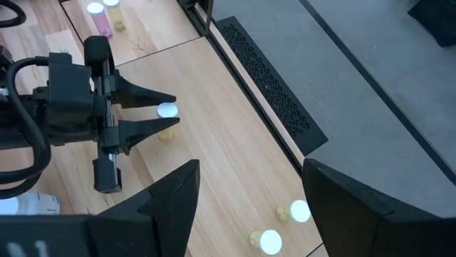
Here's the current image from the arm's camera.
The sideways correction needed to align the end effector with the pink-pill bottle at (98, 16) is 10 in left.
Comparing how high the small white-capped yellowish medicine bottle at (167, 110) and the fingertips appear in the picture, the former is higher.
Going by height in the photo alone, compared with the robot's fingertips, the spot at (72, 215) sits lower.
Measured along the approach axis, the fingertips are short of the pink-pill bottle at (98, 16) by 14 in.
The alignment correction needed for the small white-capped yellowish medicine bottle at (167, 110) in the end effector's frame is 4 in left and 1 in down.
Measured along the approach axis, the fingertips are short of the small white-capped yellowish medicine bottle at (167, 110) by 8 in.
